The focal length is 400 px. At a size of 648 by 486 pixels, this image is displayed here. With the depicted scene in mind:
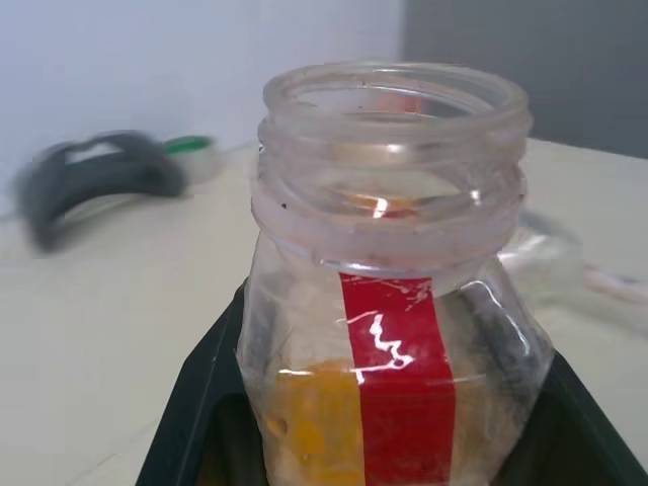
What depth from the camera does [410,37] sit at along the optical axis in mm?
860

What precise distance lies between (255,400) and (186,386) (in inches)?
0.45

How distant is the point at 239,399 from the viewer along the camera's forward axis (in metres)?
0.062

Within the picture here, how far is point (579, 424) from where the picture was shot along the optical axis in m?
0.060

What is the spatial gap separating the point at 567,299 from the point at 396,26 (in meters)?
0.749

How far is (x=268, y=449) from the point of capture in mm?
63

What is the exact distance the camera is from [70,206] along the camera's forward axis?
0.397 meters

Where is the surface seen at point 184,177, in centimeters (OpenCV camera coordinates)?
(-17.8, -8.9, 51.7)

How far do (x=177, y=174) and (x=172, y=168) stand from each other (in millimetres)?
10

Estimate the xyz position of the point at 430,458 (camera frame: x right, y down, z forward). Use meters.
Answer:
(0.017, 0.033, 0.061)

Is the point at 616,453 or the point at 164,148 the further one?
the point at 164,148

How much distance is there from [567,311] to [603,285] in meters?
0.054

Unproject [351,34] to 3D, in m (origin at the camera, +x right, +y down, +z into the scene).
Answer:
(0.056, -0.414, 0.779)

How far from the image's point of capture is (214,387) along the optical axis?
0.205 feet

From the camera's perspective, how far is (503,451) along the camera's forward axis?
64 millimetres

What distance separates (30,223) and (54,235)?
0.023 meters

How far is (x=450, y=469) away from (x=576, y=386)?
0.082ft

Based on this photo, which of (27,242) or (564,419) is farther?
(27,242)

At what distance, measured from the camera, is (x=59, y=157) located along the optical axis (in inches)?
15.26

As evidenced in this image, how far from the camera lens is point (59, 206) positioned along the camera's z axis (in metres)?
0.380
